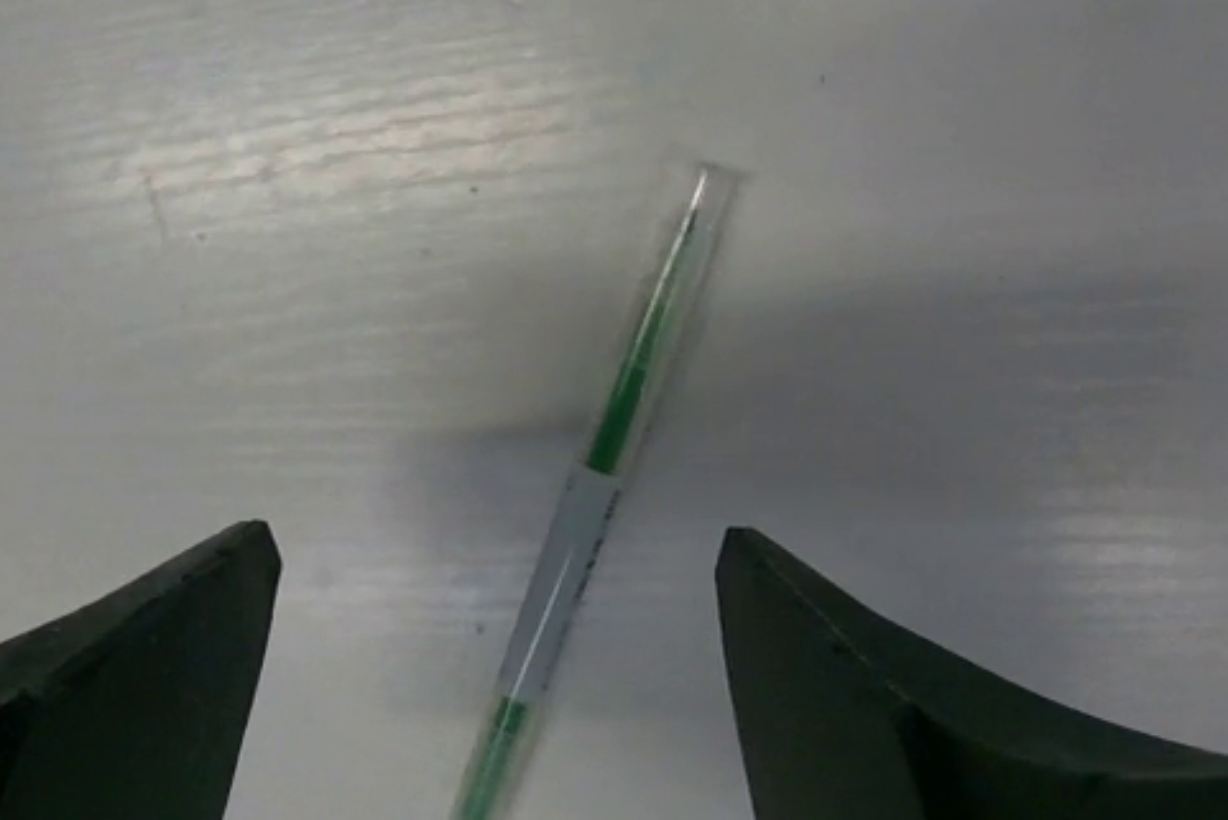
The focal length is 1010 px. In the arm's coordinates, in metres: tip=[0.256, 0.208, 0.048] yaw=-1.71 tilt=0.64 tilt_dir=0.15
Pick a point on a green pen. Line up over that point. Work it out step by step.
Green pen: pixel (585, 512)
Going straight down, the gripper lands at: (539, 481)
Error right in the image ≈ 0.010 m
Error up in the image ≈ -0.004 m
Image right, in the arm's axes = (cos(yaw), sin(yaw)) = (cos(-1.71), sin(-1.71)) = (-0.139, -0.990)
Image up, in the arm's axes = (-sin(yaw), cos(yaw)) = (0.990, -0.139)
Move = error right × image right + error up × image up = 0.010 × (-0.139, -0.990) + (-0.004) × (0.990, -0.139) = (-0.005, -0.009) m
Target = tip + move = (0.256, 0.208) + (-0.005, -0.009) = (0.251, 0.199) m
Length of the move = √((-0.005)² + (-0.009)²) = 0.010 m
Lined up already (within 0.02 m)? 0.010 < 0.02, so yes
